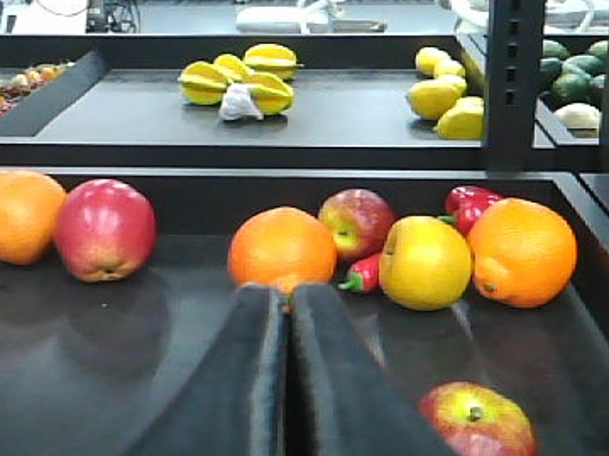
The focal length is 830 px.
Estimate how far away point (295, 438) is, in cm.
10.4
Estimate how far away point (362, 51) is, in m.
1.695
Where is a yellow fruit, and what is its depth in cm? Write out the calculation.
Pixel: (432, 97)
Opposite edges: (415, 112), (446, 81)
Size in the image = sqrt((446 - 415)^2 + (112 - 81)^2) = 44 px
Real size ≈ 6.9 cm
Distance = focal length * real size / size in the image = 830 * 6.9 / 44 = 130.2 cm
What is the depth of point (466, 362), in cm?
67.0
